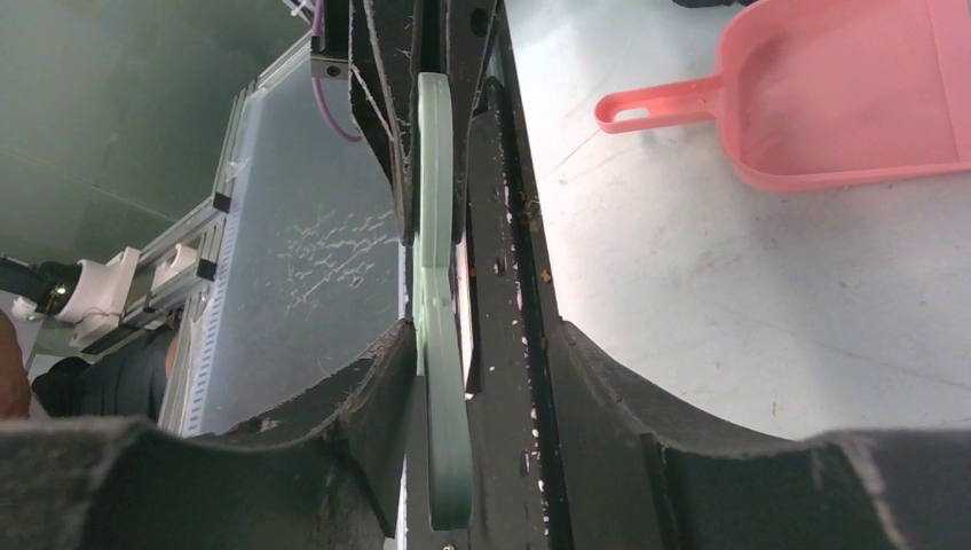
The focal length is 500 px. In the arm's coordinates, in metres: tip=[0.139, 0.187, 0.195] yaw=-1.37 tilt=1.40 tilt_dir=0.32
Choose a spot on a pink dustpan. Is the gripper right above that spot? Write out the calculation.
Pink dustpan: at (834, 96)
Spot straight below the gripper: (484, 331)
Error right in the image ≈ 0.131 m
Error up in the image ≈ 0.179 m
Image right, in the arm's axes = (cos(yaw), sin(yaw)) = (cos(-1.37), sin(-1.37)) = (0.199, -0.980)
Image up, in the arm's axes = (-sin(yaw), cos(yaw)) = (0.980, 0.199)
Move = error right · image right + error up · image up = 0.131 · (0.199, -0.980) + 0.179 · (0.980, 0.199) = (0.201, -0.093) m
Target = tip + move = (0.139, 0.187) + (0.201, -0.093) = (0.340, 0.094) m
Distance to move = √(0.201² + (-0.093)²) = 0.221 m
Lined up (within 0.02 m)? 0.221 ≥ 0.02, so no
